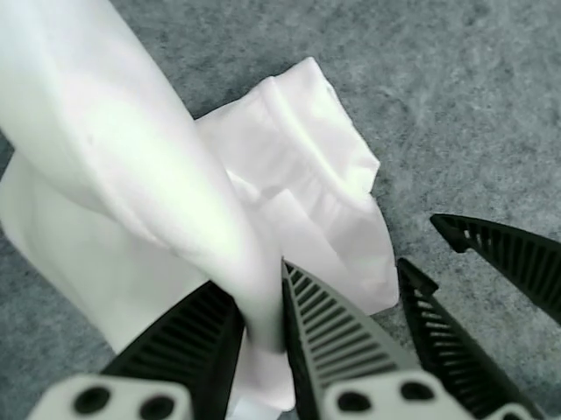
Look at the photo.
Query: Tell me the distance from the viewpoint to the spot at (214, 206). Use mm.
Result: Estimated at 103 millimetres.
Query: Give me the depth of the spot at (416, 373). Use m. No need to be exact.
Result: Close to 0.07 metres.
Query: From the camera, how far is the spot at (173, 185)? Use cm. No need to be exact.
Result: Depth: 10 centimetres.
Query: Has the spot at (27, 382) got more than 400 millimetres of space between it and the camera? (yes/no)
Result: no
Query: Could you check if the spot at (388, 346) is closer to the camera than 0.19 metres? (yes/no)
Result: yes
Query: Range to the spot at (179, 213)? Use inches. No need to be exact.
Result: Close to 4 inches.
